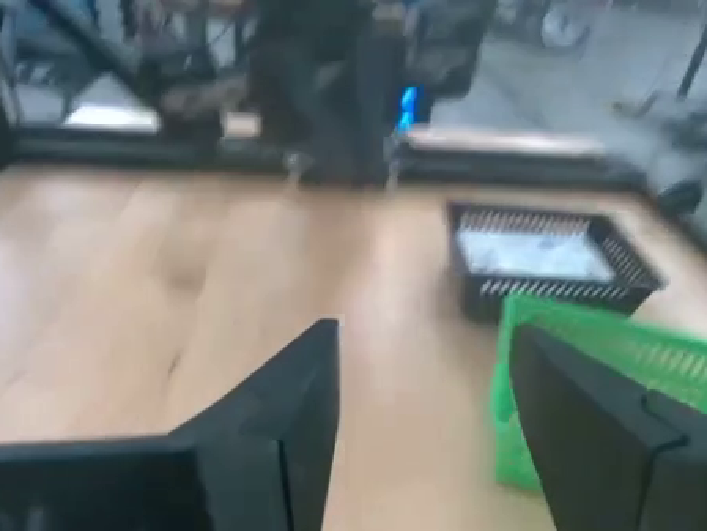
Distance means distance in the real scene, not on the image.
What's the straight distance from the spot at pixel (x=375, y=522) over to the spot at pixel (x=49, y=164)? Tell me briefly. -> About 20.0 in apart.
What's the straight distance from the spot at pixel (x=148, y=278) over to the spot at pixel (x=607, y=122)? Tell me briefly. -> About 153.7 in apart.
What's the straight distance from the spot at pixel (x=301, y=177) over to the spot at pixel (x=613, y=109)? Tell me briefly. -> About 159.8 in apart.
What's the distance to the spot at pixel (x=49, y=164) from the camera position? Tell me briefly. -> Depth: 22.1 in.
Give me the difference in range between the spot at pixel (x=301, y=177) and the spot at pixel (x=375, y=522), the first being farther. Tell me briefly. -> Approximately 12.4 in.
